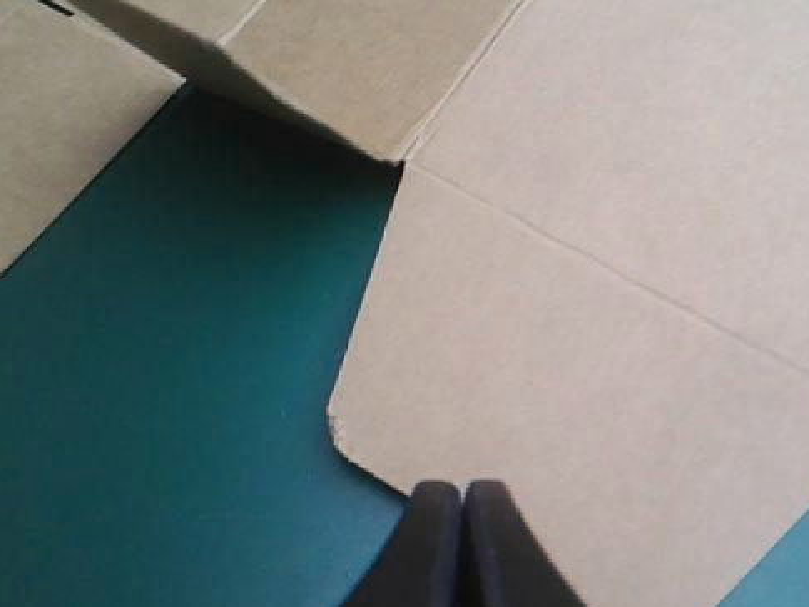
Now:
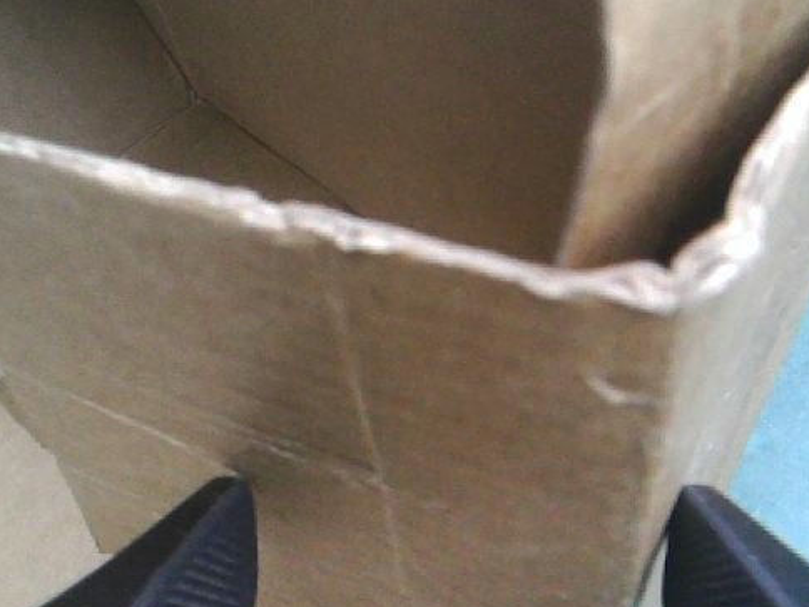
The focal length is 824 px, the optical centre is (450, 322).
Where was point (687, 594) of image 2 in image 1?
on the gripper
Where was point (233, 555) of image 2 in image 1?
on the gripper
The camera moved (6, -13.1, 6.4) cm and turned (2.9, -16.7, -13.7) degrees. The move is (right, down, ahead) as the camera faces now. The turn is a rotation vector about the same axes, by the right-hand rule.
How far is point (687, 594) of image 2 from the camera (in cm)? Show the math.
Same point in image 1: it moves with the camera, so can't triangulate
Depth by eye ~ 11.0 cm
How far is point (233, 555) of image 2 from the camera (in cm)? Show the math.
Same point in image 1: it moves with the camera, so can't triangulate
Depth by eye ~ 10.9 cm
